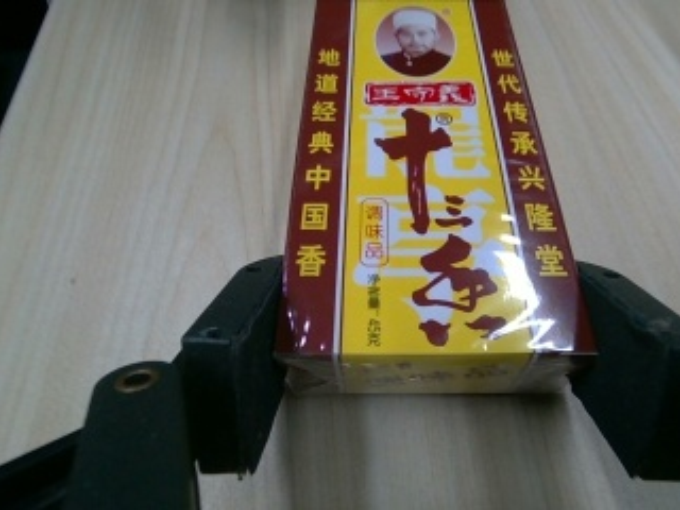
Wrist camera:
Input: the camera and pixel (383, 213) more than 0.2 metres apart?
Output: No
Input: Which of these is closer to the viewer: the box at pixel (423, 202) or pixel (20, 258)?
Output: The box at pixel (423, 202)
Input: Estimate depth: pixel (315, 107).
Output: 0.099 metres
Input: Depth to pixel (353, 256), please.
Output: 0.081 metres
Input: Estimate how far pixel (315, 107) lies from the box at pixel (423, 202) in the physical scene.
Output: 0.033 metres
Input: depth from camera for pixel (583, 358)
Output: 0.072 metres
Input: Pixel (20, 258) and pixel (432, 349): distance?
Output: 0.115 metres
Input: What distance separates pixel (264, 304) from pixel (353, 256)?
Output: 0.018 metres
